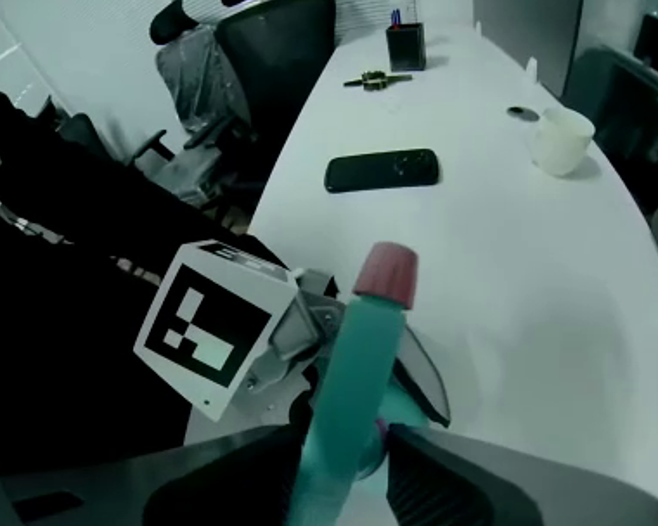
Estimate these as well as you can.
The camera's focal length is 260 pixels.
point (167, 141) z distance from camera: 158.9 cm
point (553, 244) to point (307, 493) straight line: 34.5 cm
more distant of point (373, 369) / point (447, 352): point (447, 352)
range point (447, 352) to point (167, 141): 203.1 cm
